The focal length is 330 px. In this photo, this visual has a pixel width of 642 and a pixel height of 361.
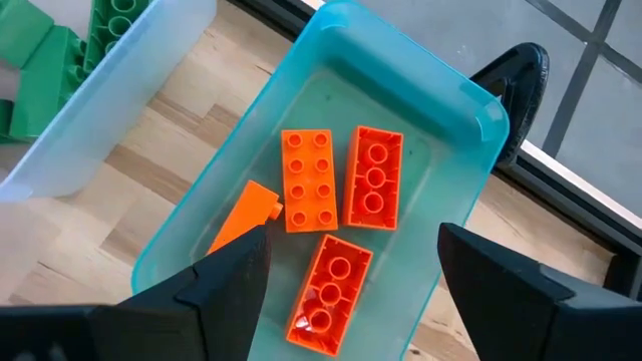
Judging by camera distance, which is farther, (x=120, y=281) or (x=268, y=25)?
(x=268, y=25)

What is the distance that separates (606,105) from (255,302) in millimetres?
1865

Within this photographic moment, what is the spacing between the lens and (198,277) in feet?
0.230

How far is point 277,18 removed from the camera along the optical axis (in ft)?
0.747

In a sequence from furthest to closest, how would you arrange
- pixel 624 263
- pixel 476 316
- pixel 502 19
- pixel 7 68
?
pixel 502 19 → pixel 624 263 → pixel 7 68 → pixel 476 316

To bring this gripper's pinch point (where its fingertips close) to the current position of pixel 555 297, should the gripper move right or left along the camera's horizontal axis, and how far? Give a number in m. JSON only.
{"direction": "right", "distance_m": 0.032}

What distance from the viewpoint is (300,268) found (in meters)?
0.215

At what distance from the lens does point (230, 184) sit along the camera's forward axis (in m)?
0.211

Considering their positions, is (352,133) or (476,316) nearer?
(476,316)

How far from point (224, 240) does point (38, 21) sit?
153 millimetres

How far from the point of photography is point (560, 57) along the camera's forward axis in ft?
4.635

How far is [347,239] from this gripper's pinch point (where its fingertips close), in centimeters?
11.7

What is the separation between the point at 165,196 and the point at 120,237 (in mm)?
35

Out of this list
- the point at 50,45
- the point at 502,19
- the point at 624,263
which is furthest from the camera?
the point at 502,19

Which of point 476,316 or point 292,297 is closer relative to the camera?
point 476,316

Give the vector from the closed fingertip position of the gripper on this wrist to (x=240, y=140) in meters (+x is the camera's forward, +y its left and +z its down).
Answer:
(0.065, 0.057, -0.040)

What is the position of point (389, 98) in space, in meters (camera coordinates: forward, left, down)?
(0.236, -0.046, -0.060)

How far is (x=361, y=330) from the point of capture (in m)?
0.219

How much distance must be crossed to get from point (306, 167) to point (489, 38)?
1.460 m

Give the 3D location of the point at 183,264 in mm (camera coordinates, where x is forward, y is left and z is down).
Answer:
(202, 90, 52)

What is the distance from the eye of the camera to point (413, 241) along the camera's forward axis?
0.762ft

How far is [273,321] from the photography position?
208 mm

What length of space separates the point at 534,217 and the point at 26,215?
1.140 ft

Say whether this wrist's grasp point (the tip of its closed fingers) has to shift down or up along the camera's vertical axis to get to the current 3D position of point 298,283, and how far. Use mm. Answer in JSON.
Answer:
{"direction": "down", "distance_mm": 49}

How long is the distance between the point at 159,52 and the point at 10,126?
83 millimetres

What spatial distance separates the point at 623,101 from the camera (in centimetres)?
144.3

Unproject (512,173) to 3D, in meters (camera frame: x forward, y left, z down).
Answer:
(0.243, -0.140, -0.006)
